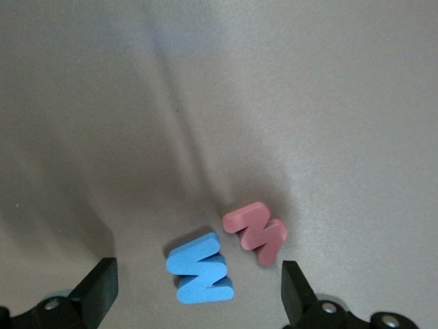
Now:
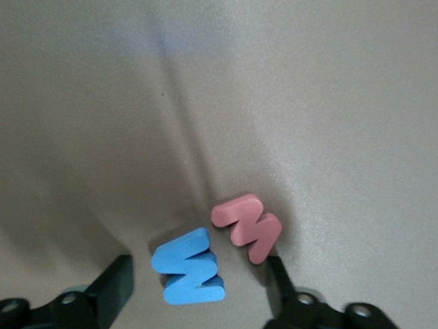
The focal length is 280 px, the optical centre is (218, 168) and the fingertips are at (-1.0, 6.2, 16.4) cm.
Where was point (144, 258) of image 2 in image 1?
[158, 260]
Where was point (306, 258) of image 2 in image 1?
[308, 260]
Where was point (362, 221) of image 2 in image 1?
[361, 226]
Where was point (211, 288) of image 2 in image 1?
[221, 288]
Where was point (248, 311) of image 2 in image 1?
[255, 309]
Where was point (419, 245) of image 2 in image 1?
[414, 249]
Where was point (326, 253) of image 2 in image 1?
[327, 255]
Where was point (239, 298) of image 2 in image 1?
[246, 297]
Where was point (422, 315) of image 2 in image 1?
[416, 314]
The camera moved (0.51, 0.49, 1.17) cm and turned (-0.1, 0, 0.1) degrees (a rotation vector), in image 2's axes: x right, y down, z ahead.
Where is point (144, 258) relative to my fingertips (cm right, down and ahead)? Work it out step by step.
Match in image 1: (158, 260)
Lens distortion: small
Corrected for the turn = (158, 260) rotated by (0.1, 0, -0.1) degrees = (158, 260)
Disparity in x = 158 - 144 = 14 px
Pixels from centre = 158 - 218 = -60 px
Depth = (focal length * move right - pixels from centre * move ahead) / disparity = (280 * 0.51 - (-60) * 1.17) / 14 = (142.8 - (-70.2)) / 14 = 213 / 14 = 15.2 cm
Right of the camera = (x - centre x) * depth / focal length = (144 - 218) * 15.2 / 280 = -4.0 cm
Down from the camera = (y - centre y) * depth / focal length = (258 - 168) * 15.2 / 280 = 4.9 cm
Offset = (right, down, depth) - fingertips = (-4.0, 4.9, 15.2) - (-1.0, 6.2, 16.4) = (-3.0, -1.3, -1.2) cm
Between the fingers? maybe
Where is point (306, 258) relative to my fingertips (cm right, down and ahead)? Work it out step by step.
Match in image 1: (308, 260)
Lens distortion: small
Corrected for the turn = (308, 260) rotated by (0.1, 0, -0.1) degrees = (308, 259)
Disparity in x = 308 - 306 = 2 px, too small to triangulate
Depth by eye: about 14.8 cm
Right of the camera = (x - centre x) * depth / focal length = (306 - 218) * 14.8 / 280 = 4.7 cm
Down from the camera = (y - centre y) * depth / focal length = (258 - 168) * 14.8 / 280 = 4.8 cm
Offset = (right, down, depth) - fingertips = (4.7, 4.8, 14.8) - (-1.0, 6.2, 16.4) = (5.7, -1.4, -1.6) cm
Between the fingers? no
